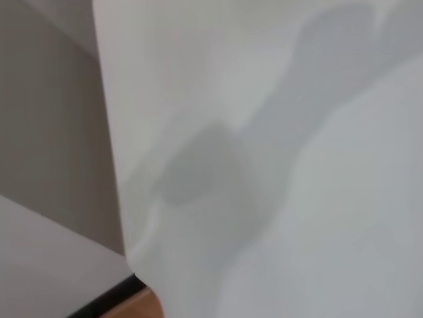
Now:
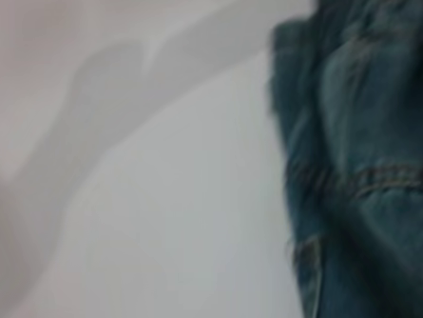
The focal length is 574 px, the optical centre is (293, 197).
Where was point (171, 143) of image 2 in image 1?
[392, 108]
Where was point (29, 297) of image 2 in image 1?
[251, 245]
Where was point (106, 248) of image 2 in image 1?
[325, 207]
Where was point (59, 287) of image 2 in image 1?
[279, 239]
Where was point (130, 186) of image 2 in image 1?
[349, 148]
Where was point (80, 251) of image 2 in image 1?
[299, 208]
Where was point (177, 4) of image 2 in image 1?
out of view
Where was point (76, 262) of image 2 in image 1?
[295, 217]
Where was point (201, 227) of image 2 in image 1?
out of view
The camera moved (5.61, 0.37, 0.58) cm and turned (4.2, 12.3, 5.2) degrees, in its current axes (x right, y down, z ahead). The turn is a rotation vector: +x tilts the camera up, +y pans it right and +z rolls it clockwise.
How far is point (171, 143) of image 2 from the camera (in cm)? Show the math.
Match in image 1: (392, 108)
Lens distortion: small
Without the rotation = (392, 108) rotated by (-4.2, -12.3, -5.2) degrees = (261, 149)
Parallax in x = 261 - 171 = 90 px
Pixels from centre = 261 - 293 = -32 px
Depth = (focal length × move right - pixels from centre × move ahead) / parallax = (574 × 5.61 - (-32) × 0.58) / 90 = (3220.14 - (-18.56)) / 90 = 3238.7 / 90 = 36.0 cm
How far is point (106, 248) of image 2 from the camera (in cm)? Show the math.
Match in image 1: (325, 207)
Lens distortion: small
Without the rotation = (325, 207) rotated by (-4.2, -12.3, -5.2) degrees = (204, 252)
Parallax in x = 204 - 106 = 98 px
Pixels from centre = 204 - 293 = -89 px
Depth = (focal length × move right - pixels from centre × move ahead) / parallax = (574 × 5.61 - (-89) × 0.58) / 98 = (3220.14 - (-51.62)) / 98 = 3271.76 / 98 = 33.4 cm
